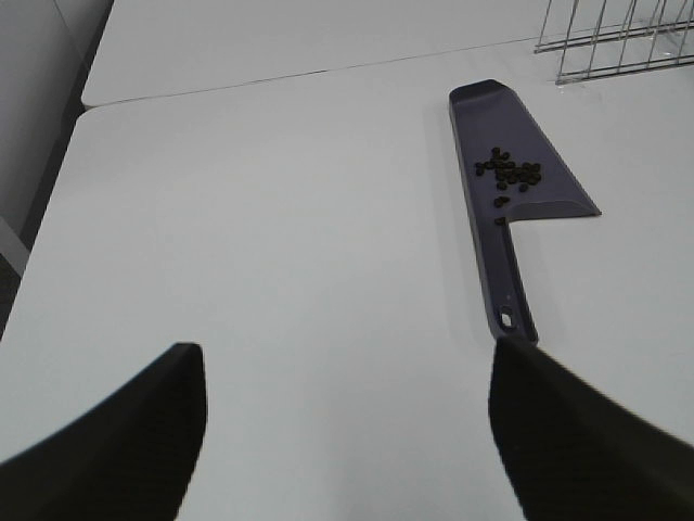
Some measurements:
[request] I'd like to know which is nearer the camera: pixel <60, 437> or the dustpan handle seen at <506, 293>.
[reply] pixel <60, 437>
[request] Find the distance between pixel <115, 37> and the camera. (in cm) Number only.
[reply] 77.4
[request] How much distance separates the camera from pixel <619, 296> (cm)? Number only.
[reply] 42.5
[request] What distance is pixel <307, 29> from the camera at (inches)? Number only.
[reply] 29.5
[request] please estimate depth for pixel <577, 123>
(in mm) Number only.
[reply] 572
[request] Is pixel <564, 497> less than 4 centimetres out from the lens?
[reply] No
